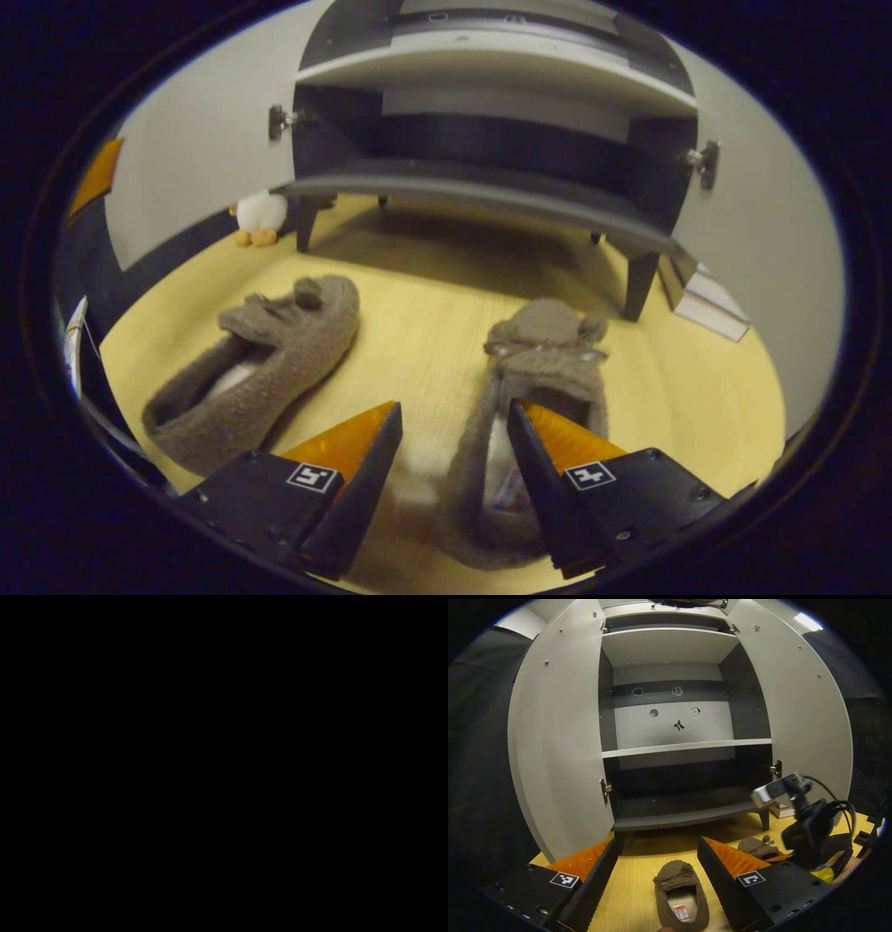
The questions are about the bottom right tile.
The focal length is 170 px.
**How much farther from the viewer is the point at (690, 878) than the point at (731, 861)?**
About 141 mm.

**What is the distance between the camera and the open shoe cabinet located at (683, 809)?**
About 459 mm.

**Check which of the point at (711, 663) and the point at (733, 846) is farther from the camera.**
The point at (711, 663).

**Which one is farther, camera-wise: the point at (568, 721) or the point at (717, 857)?**
The point at (568, 721).

**Find the distance between the point at (611, 801) and the camera.**
About 410 mm.

